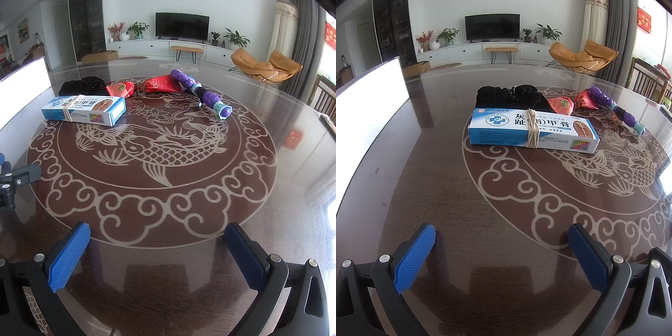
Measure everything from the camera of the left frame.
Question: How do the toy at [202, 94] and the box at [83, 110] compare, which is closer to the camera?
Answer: The box.

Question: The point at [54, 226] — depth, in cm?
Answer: 8.4 centimetres.

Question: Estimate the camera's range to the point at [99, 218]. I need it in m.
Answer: 0.092 metres.

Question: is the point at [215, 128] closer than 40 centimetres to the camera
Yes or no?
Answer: Yes.

